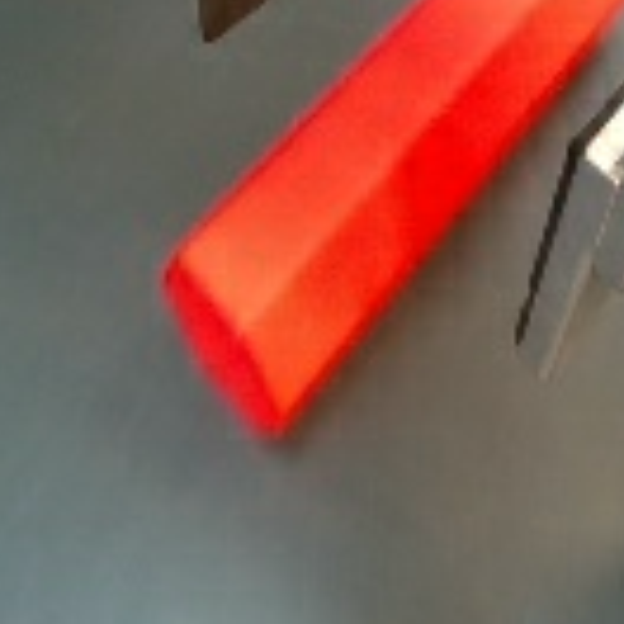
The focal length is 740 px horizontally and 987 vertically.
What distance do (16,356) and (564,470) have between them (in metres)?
0.14

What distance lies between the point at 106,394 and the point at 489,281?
100mm

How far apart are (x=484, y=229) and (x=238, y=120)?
0.249 ft

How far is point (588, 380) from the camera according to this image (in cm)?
18.1

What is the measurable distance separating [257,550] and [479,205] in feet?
0.31

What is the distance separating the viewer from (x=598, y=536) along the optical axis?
0.17 m

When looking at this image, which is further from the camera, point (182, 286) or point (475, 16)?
point (475, 16)

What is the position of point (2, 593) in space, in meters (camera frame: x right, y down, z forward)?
(-0.068, 0.047, 0.165)

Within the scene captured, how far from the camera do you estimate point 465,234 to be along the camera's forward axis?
20.0cm

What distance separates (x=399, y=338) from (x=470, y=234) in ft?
0.10

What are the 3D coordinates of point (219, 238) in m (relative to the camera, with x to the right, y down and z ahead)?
(-0.019, -0.012, 0.157)

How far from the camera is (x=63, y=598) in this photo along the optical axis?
0.16 metres

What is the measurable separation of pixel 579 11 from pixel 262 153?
92 millimetres

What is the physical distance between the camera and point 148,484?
17.4 cm

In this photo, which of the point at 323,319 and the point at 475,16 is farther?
the point at 475,16

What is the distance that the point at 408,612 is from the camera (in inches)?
6.30

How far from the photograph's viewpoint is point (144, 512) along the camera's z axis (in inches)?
6.74

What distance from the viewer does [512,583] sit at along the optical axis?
0.16 m

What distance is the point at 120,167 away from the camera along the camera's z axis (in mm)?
214

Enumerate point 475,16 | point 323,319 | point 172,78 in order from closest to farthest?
point 323,319
point 475,16
point 172,78

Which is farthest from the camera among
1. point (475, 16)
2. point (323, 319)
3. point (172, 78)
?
point (172, 78)

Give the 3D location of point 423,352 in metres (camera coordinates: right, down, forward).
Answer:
(0.028, 0.007, 0.186)

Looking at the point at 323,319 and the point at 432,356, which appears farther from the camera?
the point at 432,356
